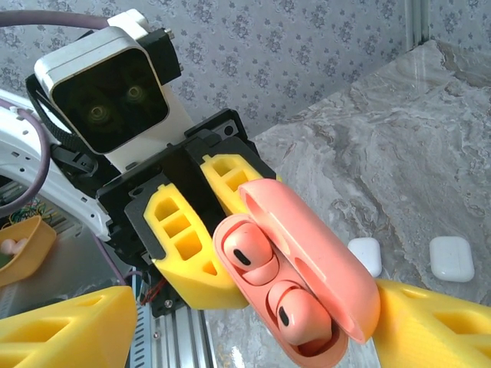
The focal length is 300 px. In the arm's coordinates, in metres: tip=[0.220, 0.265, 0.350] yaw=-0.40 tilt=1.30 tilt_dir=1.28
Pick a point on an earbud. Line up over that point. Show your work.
Earbud: pixel (304, 321)
Going straight down, the gripper lands at: (256, 304)
Offset right in the picture ≈ 0.015 m
Offset up in the picture ≈ -0.010 m
Picture right, in the arm's axes = (cos(yaw), sin(yaw)) = (cos(-0.40), sin(-0.40)) = (0.921, -0.389)
Picture up, in the arm's axes = (-sin(yaw), cos(yaw)) = (0.389, 0.921)
Move = offset right × picture right + offset up × picture up = 0.015 × (0.921, -0.389) + (-0.010) × (0.389, 0.921) = (0.010, -0.015) m
Target = tip + move = (0.220, 0.265) + (0.010, -0.015) = (0.230, 0.250) m
Distance to move = √(0.010² + (-0.015)²) = 0.018 m
Lined up before the move (within 0.02 m)? 0.018 < 0.02, so yes
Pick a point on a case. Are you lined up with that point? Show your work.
Case: pixel (314, 260)
Going straight down, the gripper lands at: (256, 304)
Offset right in the picture ≈ 0.023 m
Offset up in the picture ≈ 0.001 m
Picture right, in the arm's axes = (cos(yaw), sin(yaw)) = (cos(-0.40), sin(-0.40)) = (0.921, -0.389)
Picture up, in the arm's axes = (-sin(yaw), cos(yaw)) = (0.389, 0.921)
Move = offset right × picture right + offset up × picture up = 0.023 × (0.921, -0.389) + 0.001 × (0.389, 0.921) = (0.022, -0.008) m
Target = tip + move = (0.220, 0.265) + (0.022, -0.008) = (0.242, 0.257) m
Distance to move = √(0.022² + (-0.008)²) = 0.023 m
Lined up (within 0.02 m)? 0.023 ≥ 0.02, so no
